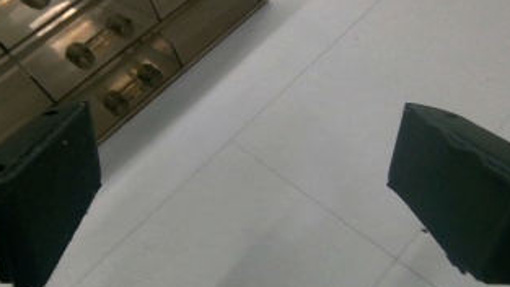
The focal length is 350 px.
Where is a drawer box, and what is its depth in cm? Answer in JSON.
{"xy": [64, 57], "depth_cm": 16.4}
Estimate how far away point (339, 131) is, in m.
0.165
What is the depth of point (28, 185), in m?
0.068
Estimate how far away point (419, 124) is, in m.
0.080
